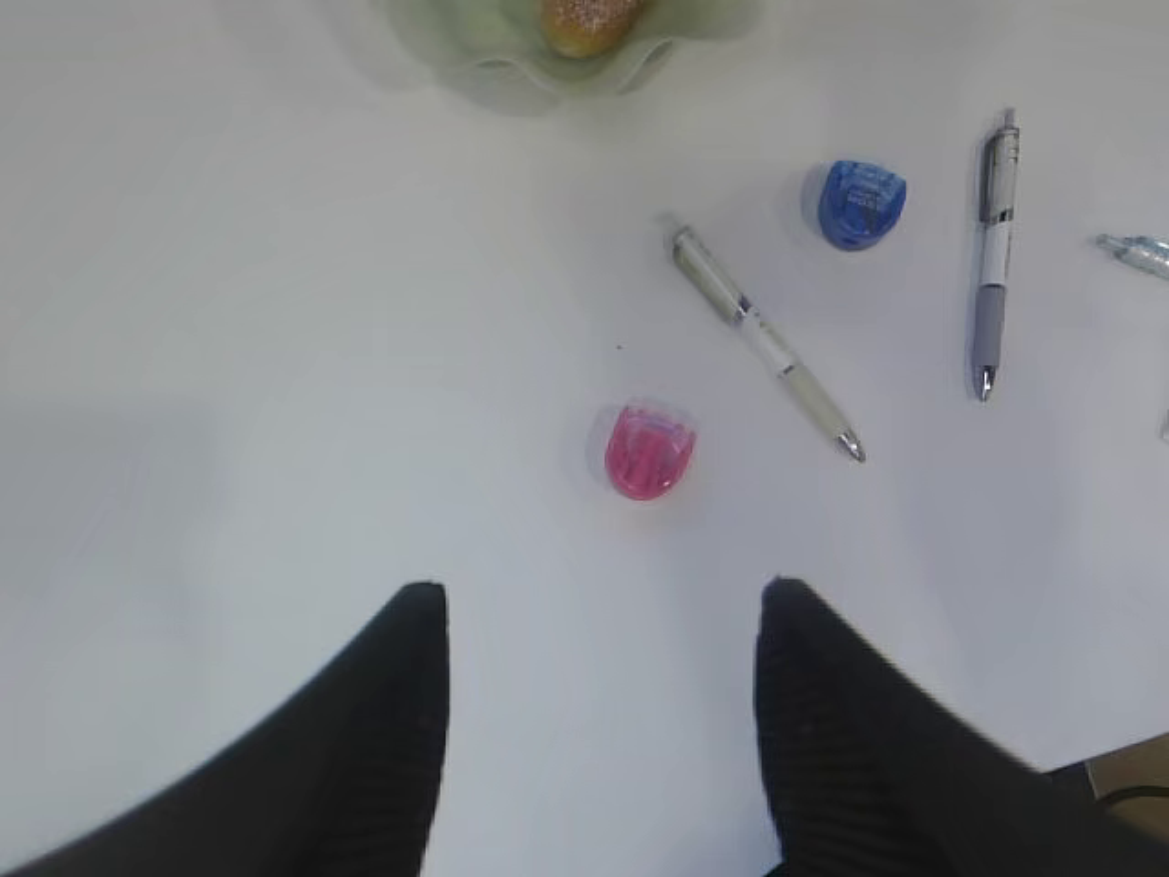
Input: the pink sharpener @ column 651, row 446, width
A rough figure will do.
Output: around 0.04 m
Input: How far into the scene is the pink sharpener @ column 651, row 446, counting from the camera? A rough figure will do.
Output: around 0.41 m
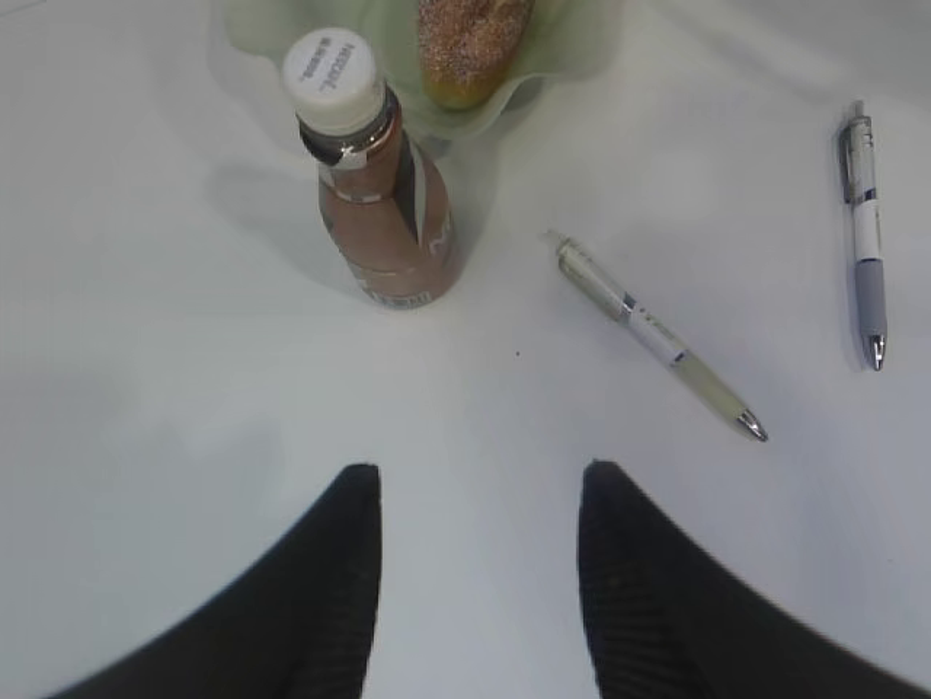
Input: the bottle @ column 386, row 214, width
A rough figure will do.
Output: around 0.04 m
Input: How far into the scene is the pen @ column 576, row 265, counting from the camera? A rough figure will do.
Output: around 0.37 m
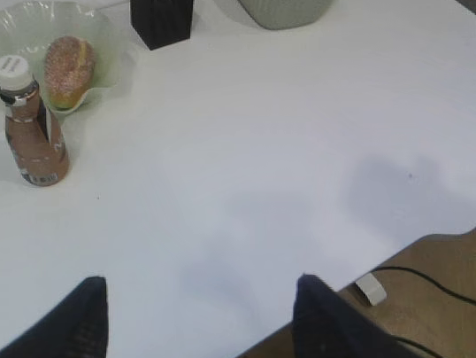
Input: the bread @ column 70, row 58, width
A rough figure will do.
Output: around 0.06 m
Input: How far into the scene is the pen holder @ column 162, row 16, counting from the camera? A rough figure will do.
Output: around 0.63 m
